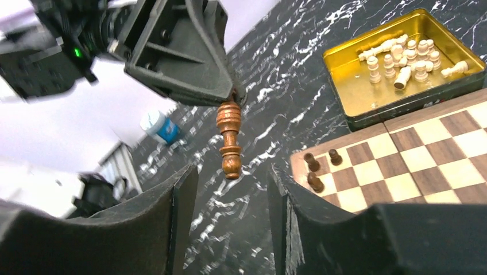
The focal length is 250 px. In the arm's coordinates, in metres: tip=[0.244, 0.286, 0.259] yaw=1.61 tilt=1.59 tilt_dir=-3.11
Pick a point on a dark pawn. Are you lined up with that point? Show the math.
Dark pawn: at (315, 183)
Spot straight below the gripper: (236, 174)
Gap right in the image ≈ 0.009 m
Gap up in the image ≈ 0.085 m (measured in the arm's xy plane; from this camera angle, the point appears below the landing spot)
Image right, in the arm's axes = (cos(yaw), sin(yaw)) = (cos(1.61), sin(1.61)) = (-0.039, 0.999)
Image up, in the arm's axes = (-sin(yaw), cos(yaw)) = (-0.999, -0.039)
Move = gap right * image right + gap up * image up = 0.009 * (-0.039, 0.999) + 0.085 * (-0.999, -0.039) = (-0.085, 0.006) m
Target = tip + move = (0.244, 0.286) + (-0.085, 0.006) = (0.159, 0.292) m
Length of the move = sqrt((-0.085)^2 + 0.006^2) = 0.085 m
Lined up (within 0.02 m)? 0.085 >= 0.02, so no
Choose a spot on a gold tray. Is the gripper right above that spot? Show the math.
Gold tray: at (364, 97)
Spot straight below the gripper: (236, 174)
Gap right in the image ≈ 0.113 m
Gap up in the image ≈ 0.241 m
Image right, in the arm's axes = (cos(yaw), sin(yaw)) = (cos(1.61), sin(1.61)) = (-0.039, 0.999)
Image up, in the arm's axes = (-sin(yaw), cos(yaw)) = (-0.999, -0.039)
Move = gap right * image right + gap up * image up = 0.113 * (-0.039, 0.999) + 0.241 * (-0.999, -0.039) = (-0.245, 0.103) m
Target = tip + move = (0.244, 0.286) + (-0.245, 0.103) = (-0.001, 0.389) m
Length of the move = sqrt((-0.245)^2 + 0.103^2) = 0.266 m
Lined up (within 0.02 m)? 0.266 >= 0.02, so no
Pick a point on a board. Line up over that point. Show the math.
Board: at (405, 165)
Spot straight below the gripper: (236, 174)
Gap right in the image ≈ 0.117 m
Gap up in the image ≈ 0.089 m
Image right, in the arm's axes = (cos(yaw), sin(yaw)) = (cos(1.61), sin(1.61)) = (-0.039, 0.999)
Image up, in the arm's axes = (-sin(yaw), cos(yaw)) = (-0.999, -0.039)
Move = gap right * image right + gap up * image up = 0.117 * (-0.039, 0.999) + 0.089 * (-0.999, -0.039) = (-0.093, 0.113) m
Target = tip + move = (0.244, 0.286) + (-0.093, 0.113) = (0.151, 0.399) m
Length of the move = sqrt((-0.093)^2 + 0.113^2) = 0.146 m
Lined up before moving (within 0.02 m)? 0.146 >= 0.02, so no
